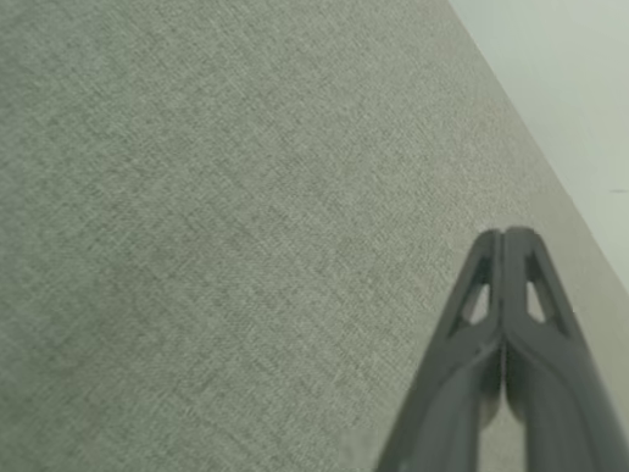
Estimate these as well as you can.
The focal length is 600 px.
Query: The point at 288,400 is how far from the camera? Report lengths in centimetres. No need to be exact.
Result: 21 cm
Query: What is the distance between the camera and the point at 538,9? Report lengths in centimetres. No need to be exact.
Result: 54 cm
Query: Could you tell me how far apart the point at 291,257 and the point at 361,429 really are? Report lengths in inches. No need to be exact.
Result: 3 in
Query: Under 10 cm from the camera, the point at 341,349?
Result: No
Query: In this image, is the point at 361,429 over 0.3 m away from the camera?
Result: No
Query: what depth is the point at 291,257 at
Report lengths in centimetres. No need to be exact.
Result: 23 cm
